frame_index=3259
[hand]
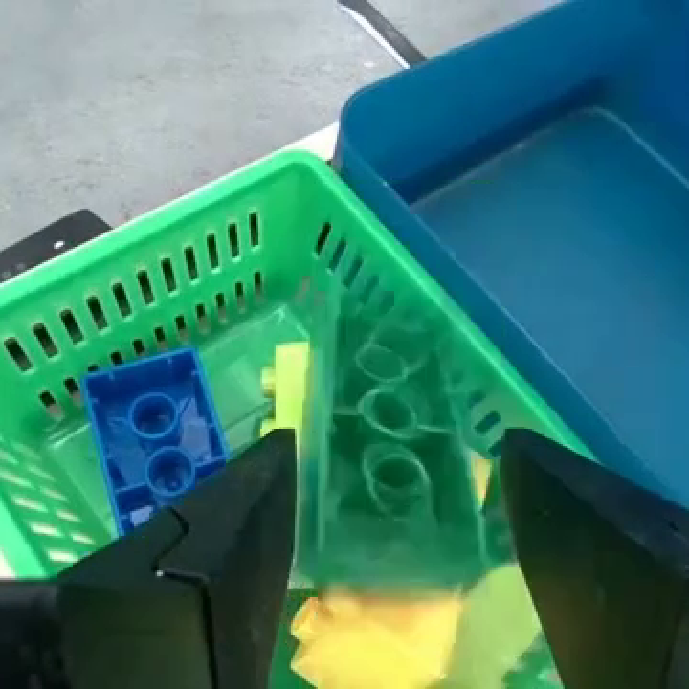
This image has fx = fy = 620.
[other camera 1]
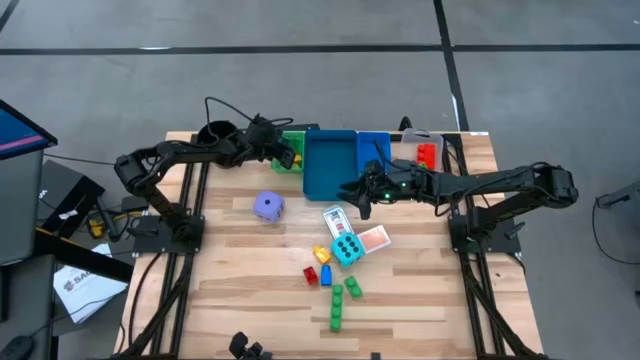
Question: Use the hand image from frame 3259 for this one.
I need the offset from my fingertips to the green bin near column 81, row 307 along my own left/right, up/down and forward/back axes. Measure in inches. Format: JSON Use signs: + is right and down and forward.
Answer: {"right_in": -3.1, "down_in": -0.5, "forward_in": 2.1}

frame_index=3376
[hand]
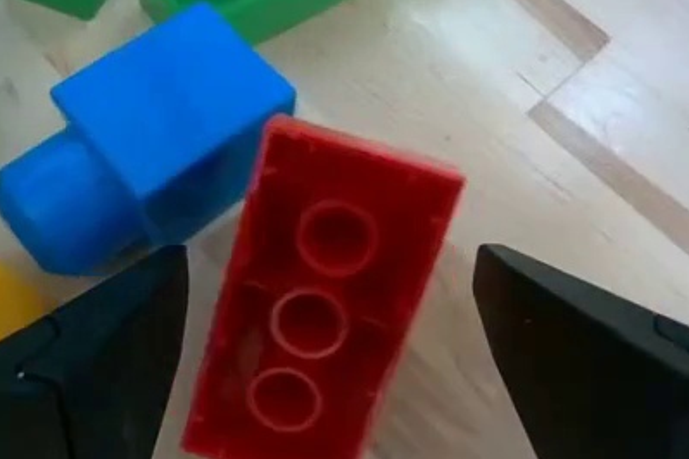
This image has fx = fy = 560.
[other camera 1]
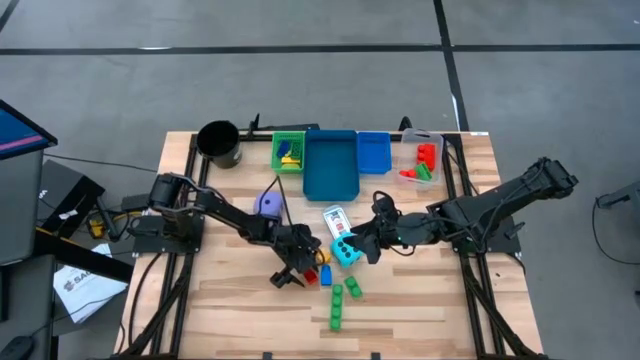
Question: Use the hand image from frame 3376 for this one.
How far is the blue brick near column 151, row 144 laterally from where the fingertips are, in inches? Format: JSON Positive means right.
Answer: {"right_in": -1.4}

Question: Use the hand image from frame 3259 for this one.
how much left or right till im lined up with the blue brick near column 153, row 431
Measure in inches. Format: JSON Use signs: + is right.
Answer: {"right_in": -2.5}

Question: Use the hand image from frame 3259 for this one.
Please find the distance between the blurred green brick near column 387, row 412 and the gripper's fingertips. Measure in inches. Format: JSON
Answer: {"result_in": 1.2}

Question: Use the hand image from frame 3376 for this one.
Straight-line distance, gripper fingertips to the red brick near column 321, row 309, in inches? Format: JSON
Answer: {"result_in": 0.6}

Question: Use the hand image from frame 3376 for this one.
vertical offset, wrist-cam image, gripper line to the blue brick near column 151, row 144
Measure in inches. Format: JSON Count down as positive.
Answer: {"down_in": -1.0}

